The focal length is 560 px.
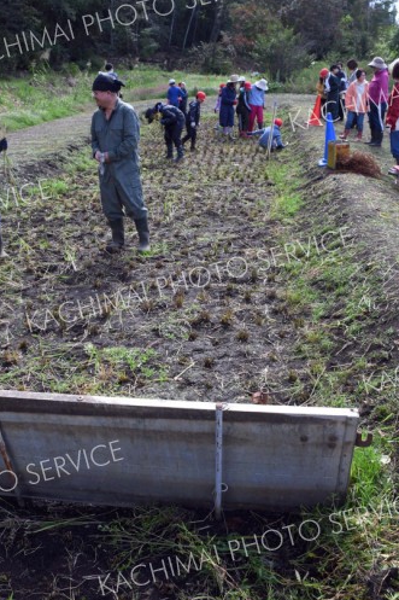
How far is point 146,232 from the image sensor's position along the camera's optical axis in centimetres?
686

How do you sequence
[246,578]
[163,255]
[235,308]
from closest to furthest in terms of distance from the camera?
1. [246,578]
2. [235,308]
3. [163,255]

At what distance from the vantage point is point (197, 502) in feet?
10.9

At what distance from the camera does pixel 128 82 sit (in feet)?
90.9

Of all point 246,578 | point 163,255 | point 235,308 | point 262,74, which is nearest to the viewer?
point 246,578

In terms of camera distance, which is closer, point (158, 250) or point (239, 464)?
point (239, 464)

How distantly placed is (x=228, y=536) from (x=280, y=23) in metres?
33.5

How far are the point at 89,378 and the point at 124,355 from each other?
424 mm

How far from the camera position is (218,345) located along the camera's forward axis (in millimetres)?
4868

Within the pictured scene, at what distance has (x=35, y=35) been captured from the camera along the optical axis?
27240mm

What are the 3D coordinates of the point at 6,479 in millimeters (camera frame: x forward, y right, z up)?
(3435, -1182, -1101)

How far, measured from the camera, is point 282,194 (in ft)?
30.8

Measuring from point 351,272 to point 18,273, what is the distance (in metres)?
3.72

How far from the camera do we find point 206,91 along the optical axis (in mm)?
26531

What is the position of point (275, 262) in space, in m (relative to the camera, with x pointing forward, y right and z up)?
(6.64, 0.90, 0.44)

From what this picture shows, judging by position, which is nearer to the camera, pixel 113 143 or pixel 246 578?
pixel 246 578

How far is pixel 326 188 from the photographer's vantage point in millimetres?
8623

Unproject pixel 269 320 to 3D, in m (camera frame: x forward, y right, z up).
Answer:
(5.31, 0.66, -0.19)

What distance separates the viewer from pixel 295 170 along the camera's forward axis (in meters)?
10.8

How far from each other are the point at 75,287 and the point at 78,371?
1.75 m

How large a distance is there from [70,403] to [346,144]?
778 cm

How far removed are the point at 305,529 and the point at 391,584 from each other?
0.52 m

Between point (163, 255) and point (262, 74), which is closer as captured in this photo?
point (163, 255)
